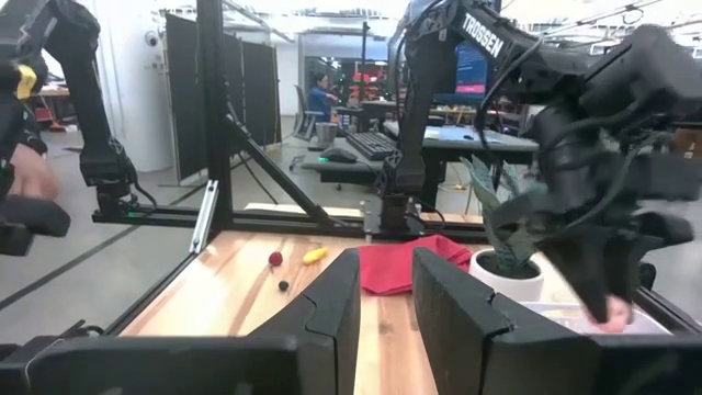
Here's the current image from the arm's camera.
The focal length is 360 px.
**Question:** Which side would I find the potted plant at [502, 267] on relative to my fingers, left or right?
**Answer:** Right.

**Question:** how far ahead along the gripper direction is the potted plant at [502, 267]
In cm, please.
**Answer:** 33.8cm.

